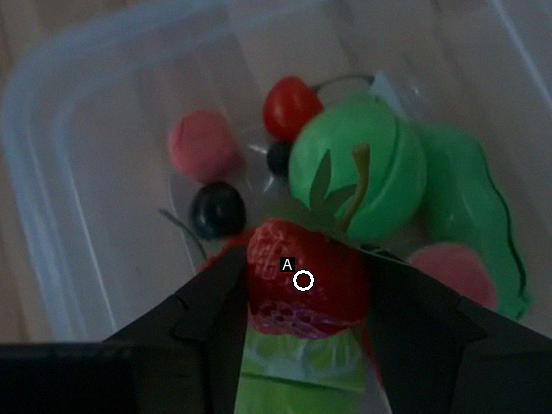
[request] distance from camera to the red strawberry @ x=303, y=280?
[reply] It's about 85 mm away.
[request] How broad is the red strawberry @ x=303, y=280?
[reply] That'd be about 27 mm.
